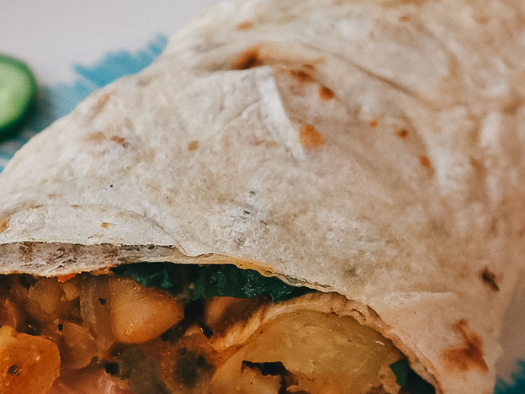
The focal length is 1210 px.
Input: distance from camera to the potato chunk seen at <313, 355>? Answer in a sentence.
Output: The camera is separated from the potato chunk seen at <313, 355> by 17.7 centimetres.
Input: Distance of the flour tortilla wrap seen at <319, 157> from the lens? Answer in a sentence.
Output: The camera sees the flour tortilla wrap seen at <319, 157> at a depth of 18.1 centimetres.
